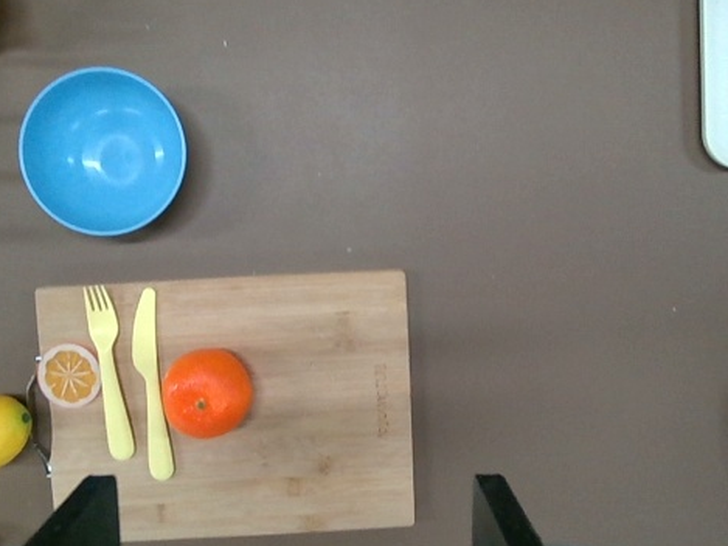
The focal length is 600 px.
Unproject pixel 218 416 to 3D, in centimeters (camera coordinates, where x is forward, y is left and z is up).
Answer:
(48.3, 11.8, -11.6)

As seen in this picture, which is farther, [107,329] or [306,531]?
[306,531]

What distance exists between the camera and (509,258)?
0.56 metres

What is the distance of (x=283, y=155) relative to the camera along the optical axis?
53.7cm

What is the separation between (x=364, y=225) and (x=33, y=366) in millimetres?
330

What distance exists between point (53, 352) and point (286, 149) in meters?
0.28

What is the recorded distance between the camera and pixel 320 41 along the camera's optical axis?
53.0 cm

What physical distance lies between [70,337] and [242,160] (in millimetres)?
221

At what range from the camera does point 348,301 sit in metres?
0.54

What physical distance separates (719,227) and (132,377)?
0.56m

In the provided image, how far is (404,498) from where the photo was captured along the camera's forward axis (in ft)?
1.84

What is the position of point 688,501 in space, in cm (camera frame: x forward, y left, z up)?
(59.1, -31.0, -21.9)

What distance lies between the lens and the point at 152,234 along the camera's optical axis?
1.756 feet

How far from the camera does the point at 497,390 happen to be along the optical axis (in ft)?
1.87

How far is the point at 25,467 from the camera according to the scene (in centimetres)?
54.5

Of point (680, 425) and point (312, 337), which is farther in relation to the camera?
point (680, 425)

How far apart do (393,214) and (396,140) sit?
0.220 feet

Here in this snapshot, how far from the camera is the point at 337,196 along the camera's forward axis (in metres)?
0.54

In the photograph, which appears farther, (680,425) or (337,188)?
(680,425)

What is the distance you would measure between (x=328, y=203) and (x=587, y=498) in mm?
372

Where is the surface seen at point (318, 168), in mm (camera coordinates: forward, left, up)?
(540, 41, 95)
